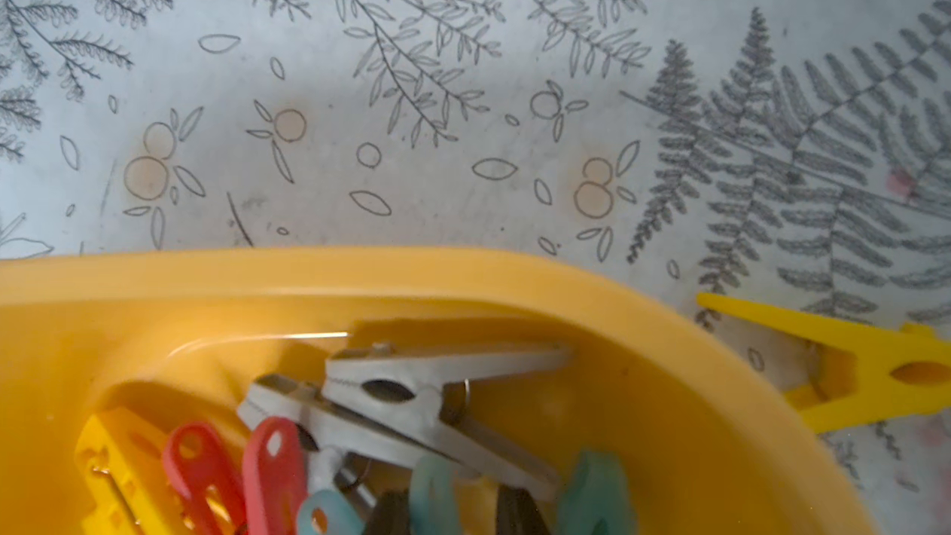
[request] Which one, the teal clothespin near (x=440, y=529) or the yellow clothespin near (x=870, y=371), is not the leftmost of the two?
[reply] The yellow clothespin.
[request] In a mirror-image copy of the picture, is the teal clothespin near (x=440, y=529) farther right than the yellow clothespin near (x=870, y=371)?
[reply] Yes.
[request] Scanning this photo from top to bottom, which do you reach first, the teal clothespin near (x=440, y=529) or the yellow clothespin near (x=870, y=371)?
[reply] The yellow clothespin.
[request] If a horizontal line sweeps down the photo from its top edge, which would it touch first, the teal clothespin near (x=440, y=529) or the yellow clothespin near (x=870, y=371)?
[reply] The yellow clothespin.
